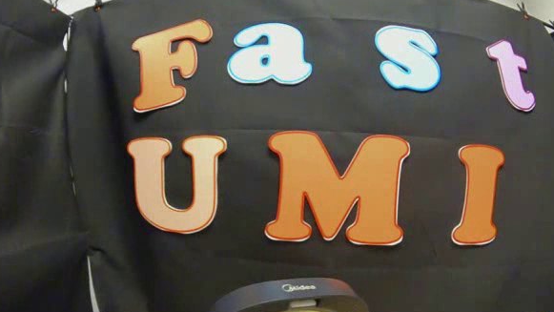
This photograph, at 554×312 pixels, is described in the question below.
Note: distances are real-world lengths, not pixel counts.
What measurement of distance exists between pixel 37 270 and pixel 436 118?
1243mm

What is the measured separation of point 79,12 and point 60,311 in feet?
4.350

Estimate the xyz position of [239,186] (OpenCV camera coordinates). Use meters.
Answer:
(-0.101, 0.094, 0.820)

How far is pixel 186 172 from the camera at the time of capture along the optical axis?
0.849m

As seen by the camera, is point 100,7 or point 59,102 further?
point 100,7

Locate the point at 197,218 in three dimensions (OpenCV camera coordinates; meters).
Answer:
(-0.226, 0.201, 0.835)

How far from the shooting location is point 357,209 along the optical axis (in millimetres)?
769

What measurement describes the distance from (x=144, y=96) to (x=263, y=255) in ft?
2.174

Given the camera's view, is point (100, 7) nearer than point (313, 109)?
No

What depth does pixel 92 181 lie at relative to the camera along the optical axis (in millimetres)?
895

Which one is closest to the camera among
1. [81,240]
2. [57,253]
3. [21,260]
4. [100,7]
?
[21,260]

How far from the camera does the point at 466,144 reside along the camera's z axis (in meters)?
0.757

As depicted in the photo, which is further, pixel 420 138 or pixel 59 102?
pixel 59 102

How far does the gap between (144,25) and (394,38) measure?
82.9 cm

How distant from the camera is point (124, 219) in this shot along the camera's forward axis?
922mm

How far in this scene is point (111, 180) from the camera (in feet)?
3.010

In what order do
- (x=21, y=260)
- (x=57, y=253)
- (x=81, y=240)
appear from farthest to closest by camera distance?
(x=81, y=240)
(x=57, y=253)
(x=21, y=260)

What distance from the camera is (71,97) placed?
2.983ft

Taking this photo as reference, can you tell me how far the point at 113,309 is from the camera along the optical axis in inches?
34.21

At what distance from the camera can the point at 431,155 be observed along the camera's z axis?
0.766 meters

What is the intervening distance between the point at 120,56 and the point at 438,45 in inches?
41.20

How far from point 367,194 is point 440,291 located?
400 millimetres

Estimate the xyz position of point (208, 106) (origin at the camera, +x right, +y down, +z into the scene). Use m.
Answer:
(-0.193, -0.167, 0.861)
